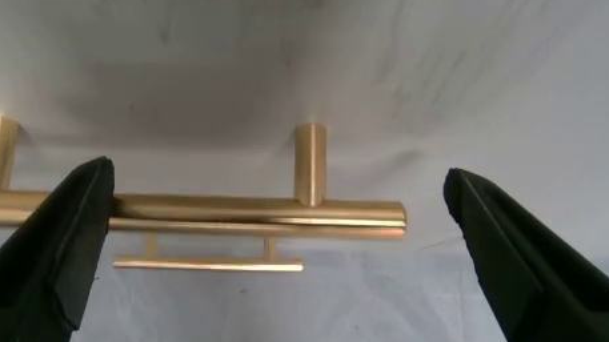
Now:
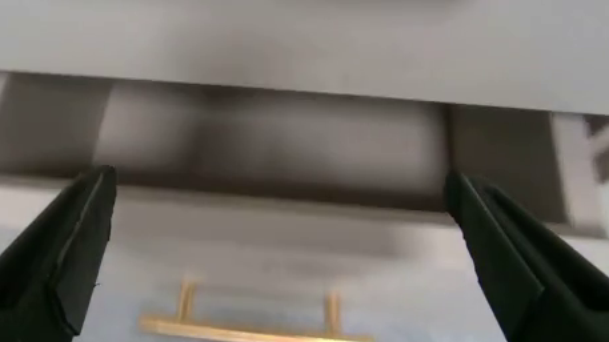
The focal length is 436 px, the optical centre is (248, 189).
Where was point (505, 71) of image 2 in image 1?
out of view
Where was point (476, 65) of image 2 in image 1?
out of view
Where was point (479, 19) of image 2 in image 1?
out of view
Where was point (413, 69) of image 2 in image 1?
out of view
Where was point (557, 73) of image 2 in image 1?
out of view
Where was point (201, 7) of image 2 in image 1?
out of view
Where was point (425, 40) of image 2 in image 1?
out of view
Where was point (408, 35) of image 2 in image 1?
out of view
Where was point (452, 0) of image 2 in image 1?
out of view
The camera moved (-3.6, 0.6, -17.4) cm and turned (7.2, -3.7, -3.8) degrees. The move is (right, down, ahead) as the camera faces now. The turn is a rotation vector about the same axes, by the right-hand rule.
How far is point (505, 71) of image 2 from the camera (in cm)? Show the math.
Match in image 1: out of view, so can't triangulate
Depth ≈ 20.6 cm
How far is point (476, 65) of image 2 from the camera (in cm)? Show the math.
Match in image 1: out of view, so can't triangulate
Depth ≈ 20.5 cm
